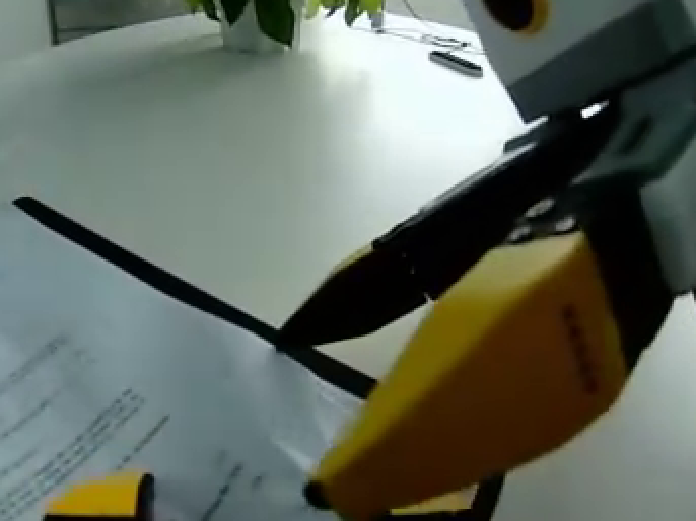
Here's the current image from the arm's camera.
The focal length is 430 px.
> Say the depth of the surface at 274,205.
It's roughly 25.6 centimetres from the lens.
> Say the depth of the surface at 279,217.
It's roughly 24.6 centimetres from the lens.
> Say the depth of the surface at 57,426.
It's roughly 11.3 centimetres from the lens.
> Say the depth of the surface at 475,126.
It's roughly 43.7 centimetres from the lens.
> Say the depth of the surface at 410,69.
It's roughly 63.1 centimetres from the lens.
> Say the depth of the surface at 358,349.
It's roughly 17.7 centimetres from the lens.
